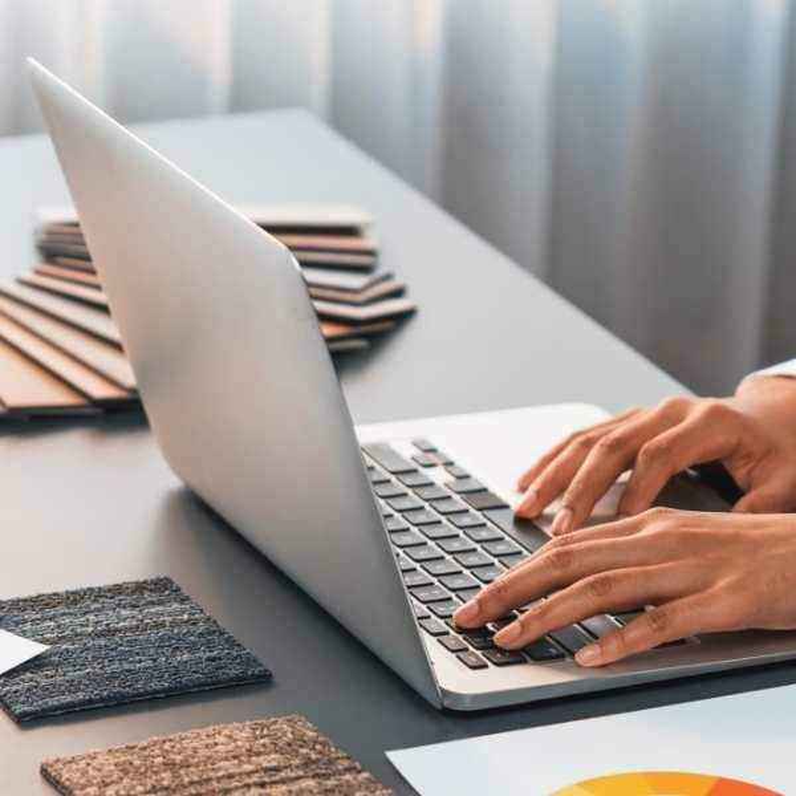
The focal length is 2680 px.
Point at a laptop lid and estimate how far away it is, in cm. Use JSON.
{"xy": [235, 373], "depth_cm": 115.1}
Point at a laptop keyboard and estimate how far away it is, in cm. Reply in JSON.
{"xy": [461, 553], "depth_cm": 120.9}
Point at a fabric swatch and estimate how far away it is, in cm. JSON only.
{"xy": [219, 764], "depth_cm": 102.0}
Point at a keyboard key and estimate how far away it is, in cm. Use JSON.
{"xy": [518, 528], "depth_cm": 125.1}
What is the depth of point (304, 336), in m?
1.053
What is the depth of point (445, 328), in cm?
157.7
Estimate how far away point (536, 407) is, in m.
1.436
